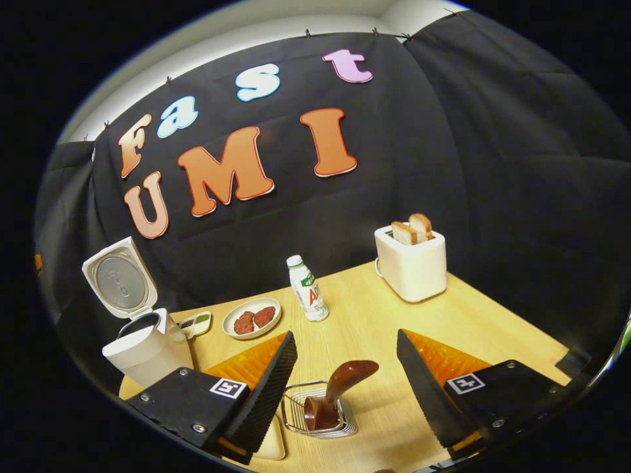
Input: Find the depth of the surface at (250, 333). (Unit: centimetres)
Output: Depth: 49.1 centimetres.
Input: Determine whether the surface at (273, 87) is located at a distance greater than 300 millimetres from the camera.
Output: yes
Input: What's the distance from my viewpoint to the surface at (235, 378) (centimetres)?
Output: It's roughly 7.9 centimetres from the lens.
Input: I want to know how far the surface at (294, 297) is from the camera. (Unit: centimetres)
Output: Looks like 66.8 centimetres.
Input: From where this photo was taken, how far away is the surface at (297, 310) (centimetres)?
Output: Roughly 58.3 centimetres.
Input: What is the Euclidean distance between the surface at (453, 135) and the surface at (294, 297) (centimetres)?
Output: 98.0 centimetres
